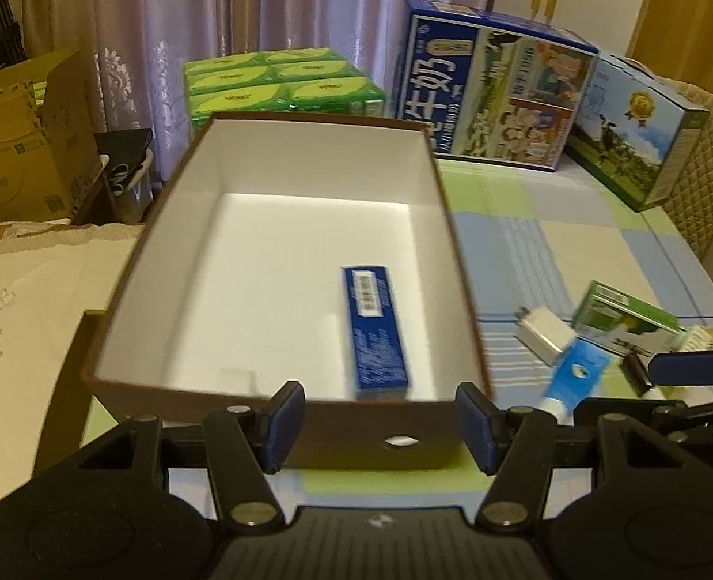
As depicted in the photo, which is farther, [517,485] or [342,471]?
[342,471]

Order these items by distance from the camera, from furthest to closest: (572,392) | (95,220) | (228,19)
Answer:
(95,220) > (228,19) > (572,392)

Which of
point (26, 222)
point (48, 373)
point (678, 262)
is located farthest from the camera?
point (26, 222)

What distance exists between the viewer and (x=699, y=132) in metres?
0.493

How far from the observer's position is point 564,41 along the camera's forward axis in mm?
450

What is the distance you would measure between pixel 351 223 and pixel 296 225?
0.200ft

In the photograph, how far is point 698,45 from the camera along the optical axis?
1.775 ft

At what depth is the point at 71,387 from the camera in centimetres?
46.2

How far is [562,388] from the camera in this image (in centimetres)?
34.5

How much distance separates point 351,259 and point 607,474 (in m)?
0.387

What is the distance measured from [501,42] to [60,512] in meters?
0.584

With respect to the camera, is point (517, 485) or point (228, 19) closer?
point (517, 485)

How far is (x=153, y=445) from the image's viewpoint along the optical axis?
0.078 metres

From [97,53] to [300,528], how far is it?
154.6 centimetres

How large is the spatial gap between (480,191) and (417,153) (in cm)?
14.3

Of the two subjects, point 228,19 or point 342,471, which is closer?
point 342,471

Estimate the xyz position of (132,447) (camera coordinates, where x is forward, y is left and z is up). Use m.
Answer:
(0.081, 0.049, -0.034)

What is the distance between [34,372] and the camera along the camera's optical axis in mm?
579

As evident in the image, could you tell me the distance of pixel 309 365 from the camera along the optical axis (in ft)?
1.170

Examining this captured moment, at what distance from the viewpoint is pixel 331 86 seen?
52.2cm

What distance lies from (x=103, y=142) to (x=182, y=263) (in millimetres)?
1264

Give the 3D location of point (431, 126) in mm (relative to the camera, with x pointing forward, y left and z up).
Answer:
(557, -101, 225)

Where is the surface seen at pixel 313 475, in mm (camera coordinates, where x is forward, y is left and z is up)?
(295, 34, -135)
